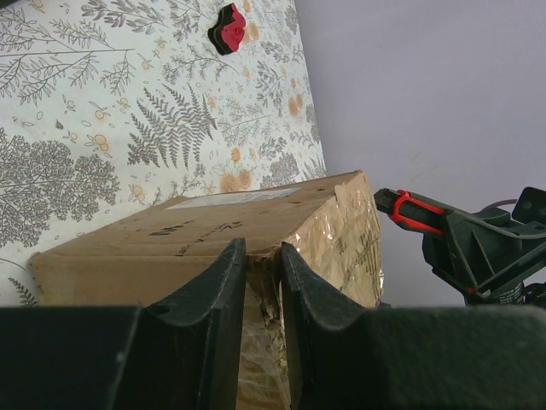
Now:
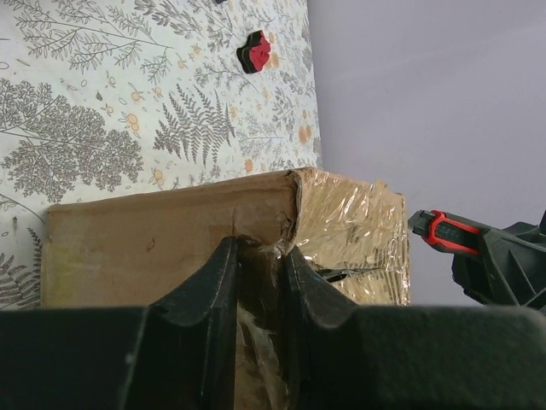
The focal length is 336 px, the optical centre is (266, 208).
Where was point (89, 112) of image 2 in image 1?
[51, 145]
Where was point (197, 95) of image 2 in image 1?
[168, 94]
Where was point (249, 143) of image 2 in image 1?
[234, 131]
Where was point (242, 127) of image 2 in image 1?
[224, 116]
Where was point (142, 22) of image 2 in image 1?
[94, 29]
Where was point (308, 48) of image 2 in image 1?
[291, 6]
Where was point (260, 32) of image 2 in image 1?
[232, 5]
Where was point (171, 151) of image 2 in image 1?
[147, 162]
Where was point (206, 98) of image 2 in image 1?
[180, 95]
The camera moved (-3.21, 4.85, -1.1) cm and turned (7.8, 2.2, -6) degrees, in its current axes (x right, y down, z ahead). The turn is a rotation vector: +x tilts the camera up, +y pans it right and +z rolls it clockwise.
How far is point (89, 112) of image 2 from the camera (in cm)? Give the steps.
Same point in image 1: (51, 145)
Lens distortion: small
Corrected for the turn = (51, 145) rotated by (-7.8, -2.2, 6) degrees = (43, 168)
Shift in y = 168 - 112 = 56 px
Pixels from centre = 168 - 208 = -40 px
Depth = (focal length · move down - pixels from centre · move ahead) / shift = (336 · 4.85 - (-40) · (-1.1)) / 56 = (1629.6 - 44) / 56 = 1585.6 / 56 = 28.3 cm
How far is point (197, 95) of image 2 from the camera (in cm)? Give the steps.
Same point in image 1: (168, 94)
Lens distortion: small
Corrected for the turn = (168, 94) rotated by (-7.8, -2.2, 6) degrees = (168, 132)
Shift in y = 132 - 95 = 37 px
Pixels from centre = 132 - 208 = -76 px
Depth = (focal length · move down - pixels from centre · move ahead) / shift = (336 · 4.85 - (-76) · (-1.1)) / 37 = (1629.6 - 83.6) / 37 = 1546 / 37 = 41.8 cm
